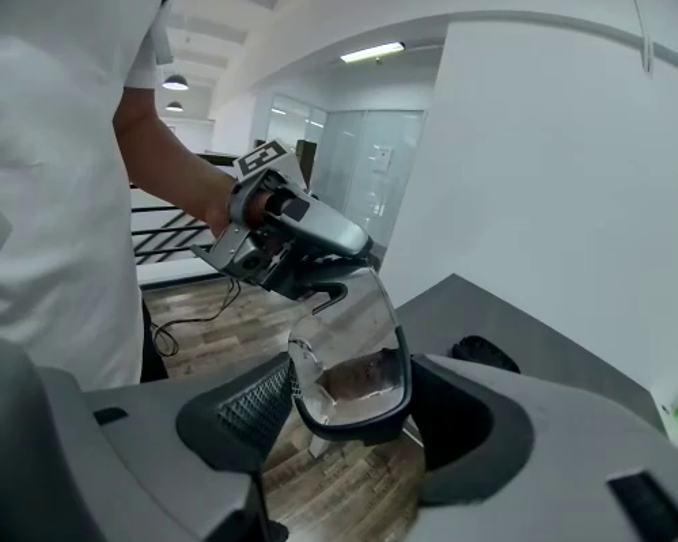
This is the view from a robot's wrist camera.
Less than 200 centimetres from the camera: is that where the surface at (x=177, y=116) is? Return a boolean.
false
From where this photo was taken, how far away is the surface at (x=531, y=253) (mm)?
658 millimetres
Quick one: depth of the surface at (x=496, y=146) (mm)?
653 millimetres
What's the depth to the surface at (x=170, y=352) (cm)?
101.7 centimetres
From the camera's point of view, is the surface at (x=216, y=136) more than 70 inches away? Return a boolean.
true
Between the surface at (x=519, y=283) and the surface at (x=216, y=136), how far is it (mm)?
6049 millimetres
